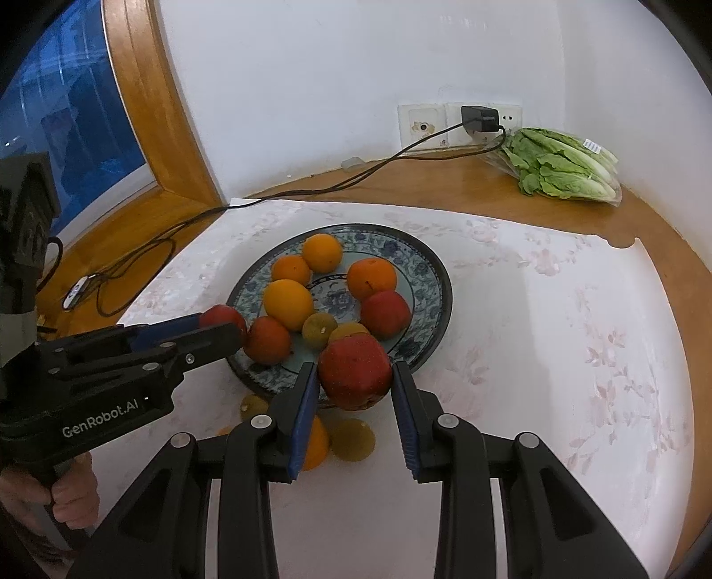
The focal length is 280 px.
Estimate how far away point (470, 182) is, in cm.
33.2
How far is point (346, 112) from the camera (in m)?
0.369
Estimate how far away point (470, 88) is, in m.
0.350
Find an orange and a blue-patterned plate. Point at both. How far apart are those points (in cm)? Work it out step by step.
Orange: at (322, 252), depth ≈ 21.6 cm
Blue-patterned plate: at (423, 280), depth ≈ 20.4 cm
Gap across the image ≈ 8.1 cm
Depth gap = 21.6 - 20.4 = 1.2 cm
Distance = √(gap across the image² + depth gap²) = √(8.1² + 1.2²) = 8.2 cm
